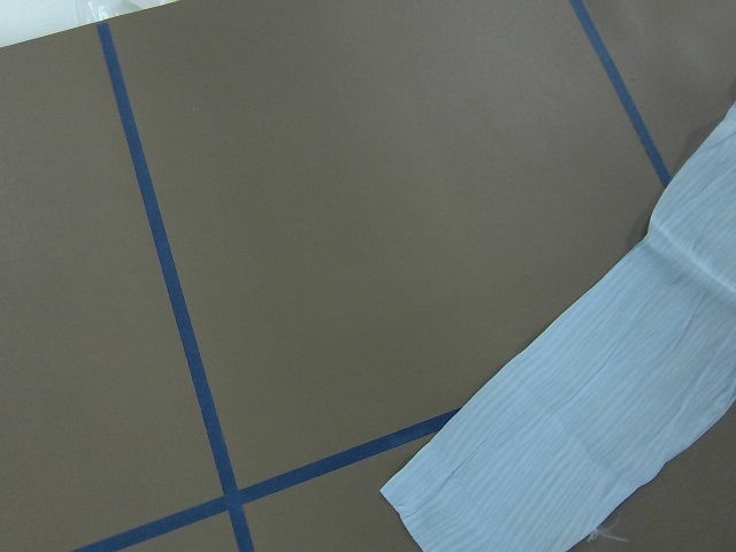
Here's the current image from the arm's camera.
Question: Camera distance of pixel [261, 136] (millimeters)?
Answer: approx. 432 millimetres

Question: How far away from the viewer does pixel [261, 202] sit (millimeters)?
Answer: approx. 419 millimetres

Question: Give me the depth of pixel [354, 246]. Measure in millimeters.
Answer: approx. 415 millimetres

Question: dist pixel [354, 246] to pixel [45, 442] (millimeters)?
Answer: approx. 259 millimetres

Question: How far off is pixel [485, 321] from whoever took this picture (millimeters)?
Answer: approx. 406 millimetres

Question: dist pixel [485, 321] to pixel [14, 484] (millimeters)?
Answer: approx. 351 millimetres

